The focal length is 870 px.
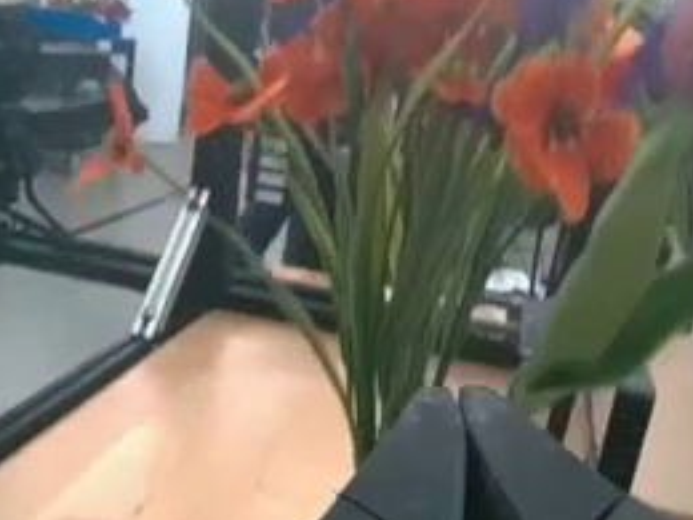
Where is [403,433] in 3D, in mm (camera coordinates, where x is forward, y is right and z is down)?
(89, 6, 18)

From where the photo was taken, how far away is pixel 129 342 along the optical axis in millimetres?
694

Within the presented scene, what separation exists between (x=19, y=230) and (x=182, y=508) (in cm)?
49.1

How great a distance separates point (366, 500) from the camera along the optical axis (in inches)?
2.87

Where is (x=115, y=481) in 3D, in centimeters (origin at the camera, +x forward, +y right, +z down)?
(48.8, -12.9, 12.5)

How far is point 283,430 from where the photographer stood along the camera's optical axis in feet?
1.91

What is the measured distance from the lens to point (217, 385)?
641mm

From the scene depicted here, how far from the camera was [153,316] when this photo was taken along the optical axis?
721mm

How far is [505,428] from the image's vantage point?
9.1 cm

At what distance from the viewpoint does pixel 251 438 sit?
1.843ft

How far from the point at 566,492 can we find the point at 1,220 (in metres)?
0.87

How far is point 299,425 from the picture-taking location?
1.947 ft

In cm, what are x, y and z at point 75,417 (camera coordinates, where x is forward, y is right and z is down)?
(55.8, -17.3, 10.1)

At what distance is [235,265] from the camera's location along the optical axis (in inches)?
32.56
